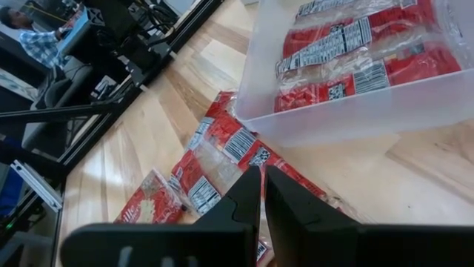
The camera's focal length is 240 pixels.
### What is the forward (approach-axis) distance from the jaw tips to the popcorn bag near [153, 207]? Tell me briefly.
Approximately 16.3 centimeters.

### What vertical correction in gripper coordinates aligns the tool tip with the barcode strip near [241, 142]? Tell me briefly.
Go 3.9 centimeters down.

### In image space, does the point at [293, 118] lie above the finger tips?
Yes.

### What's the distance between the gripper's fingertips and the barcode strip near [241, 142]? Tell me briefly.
Close to 14.4 centimeters.

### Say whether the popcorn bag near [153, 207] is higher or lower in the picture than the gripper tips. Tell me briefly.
In the picture, the popcorn bag near [153, 207] appears lower than the gripper tips.

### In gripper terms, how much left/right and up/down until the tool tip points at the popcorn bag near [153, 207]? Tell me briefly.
Approximately 12.3 centimeters to the left and 14.1 centimeters down.

